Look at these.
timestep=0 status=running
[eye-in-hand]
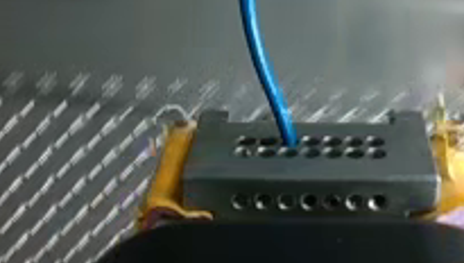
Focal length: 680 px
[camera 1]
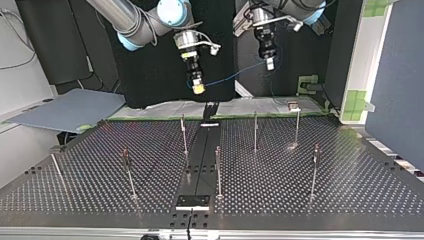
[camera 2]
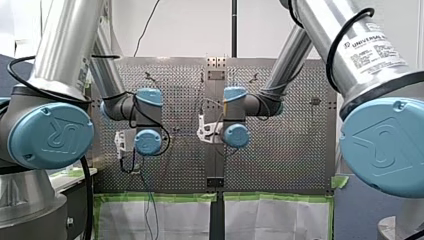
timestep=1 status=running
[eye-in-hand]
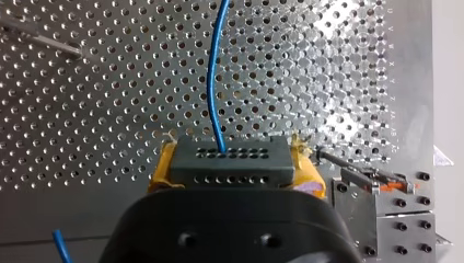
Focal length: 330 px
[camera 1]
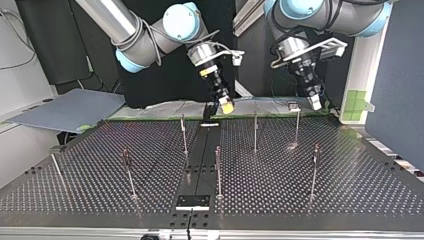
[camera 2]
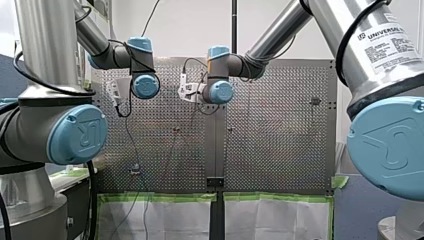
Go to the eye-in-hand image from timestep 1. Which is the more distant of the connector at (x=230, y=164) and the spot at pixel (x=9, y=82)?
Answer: Probably the spot at pixel (x=9, y=82).
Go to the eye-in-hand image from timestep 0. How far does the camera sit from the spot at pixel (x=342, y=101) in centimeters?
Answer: It's roughly 45 cm from the lens.
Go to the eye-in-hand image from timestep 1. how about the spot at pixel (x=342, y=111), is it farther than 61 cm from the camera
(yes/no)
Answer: no
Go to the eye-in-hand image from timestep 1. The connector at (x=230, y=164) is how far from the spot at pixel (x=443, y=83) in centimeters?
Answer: About 41 cm.
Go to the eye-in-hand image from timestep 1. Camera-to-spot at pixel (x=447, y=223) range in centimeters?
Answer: It's roughly 46 cm from the lens.
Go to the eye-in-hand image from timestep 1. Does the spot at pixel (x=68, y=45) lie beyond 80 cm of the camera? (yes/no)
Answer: no
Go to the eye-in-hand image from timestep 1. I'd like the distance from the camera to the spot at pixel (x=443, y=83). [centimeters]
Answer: 42 cm or so.
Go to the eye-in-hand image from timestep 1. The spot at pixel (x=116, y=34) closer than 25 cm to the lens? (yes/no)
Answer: no
